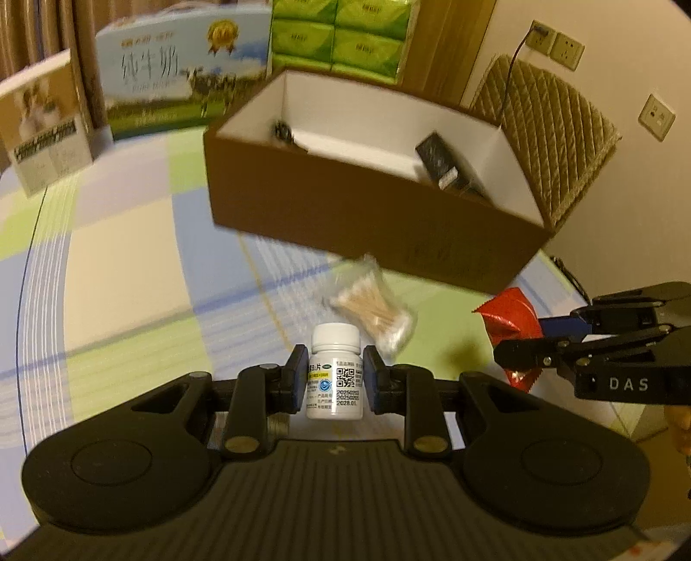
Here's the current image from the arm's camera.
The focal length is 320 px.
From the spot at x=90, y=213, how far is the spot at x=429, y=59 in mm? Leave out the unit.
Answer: 855
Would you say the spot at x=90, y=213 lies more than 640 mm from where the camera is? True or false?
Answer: False
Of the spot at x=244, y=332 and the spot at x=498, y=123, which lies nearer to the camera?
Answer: spot at x=244, y=332
